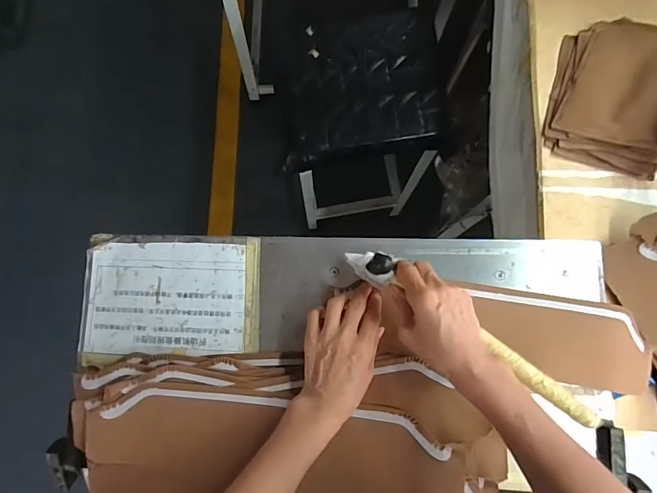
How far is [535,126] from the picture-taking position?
0.69 metres

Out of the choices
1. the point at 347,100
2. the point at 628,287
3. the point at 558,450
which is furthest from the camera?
the point at 347,100

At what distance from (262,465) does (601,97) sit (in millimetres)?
704

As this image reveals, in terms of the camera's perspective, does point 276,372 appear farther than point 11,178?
No

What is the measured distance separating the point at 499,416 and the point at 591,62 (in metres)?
0.60

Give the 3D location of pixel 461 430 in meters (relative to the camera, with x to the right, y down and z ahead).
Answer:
(0.138, 0.197, 0.427)

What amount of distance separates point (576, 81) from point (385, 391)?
22.62 inches

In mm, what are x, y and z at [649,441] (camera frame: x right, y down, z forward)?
(443, 276, 593)

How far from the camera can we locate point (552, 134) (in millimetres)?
671

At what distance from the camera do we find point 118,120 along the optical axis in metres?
1.68

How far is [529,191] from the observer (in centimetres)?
68.7

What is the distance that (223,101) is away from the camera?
1466 mm

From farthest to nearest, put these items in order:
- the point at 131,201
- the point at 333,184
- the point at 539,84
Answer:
1. the point at 131,201
2. the point at 333,184
3. the point at 539,84

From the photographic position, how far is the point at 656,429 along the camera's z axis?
1.956 feet

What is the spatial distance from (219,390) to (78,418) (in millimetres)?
159

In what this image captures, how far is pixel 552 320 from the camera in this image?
0.49 m

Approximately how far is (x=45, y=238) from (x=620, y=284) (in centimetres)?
178.3

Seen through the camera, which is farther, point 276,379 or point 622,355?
point 622,355

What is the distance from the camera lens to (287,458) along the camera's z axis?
1.179 feet

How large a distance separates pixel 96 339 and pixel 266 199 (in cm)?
104.2

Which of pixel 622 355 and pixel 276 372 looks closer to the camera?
pixel 276 372

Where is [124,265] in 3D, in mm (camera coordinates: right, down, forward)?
(-266, 25, 482)

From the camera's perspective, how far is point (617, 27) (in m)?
0.72
